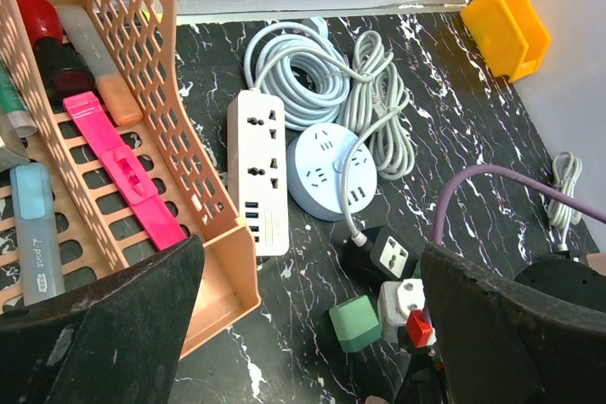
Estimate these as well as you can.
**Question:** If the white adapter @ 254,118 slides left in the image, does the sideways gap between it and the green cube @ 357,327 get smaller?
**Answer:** no

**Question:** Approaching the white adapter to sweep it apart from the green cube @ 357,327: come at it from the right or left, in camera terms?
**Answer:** right

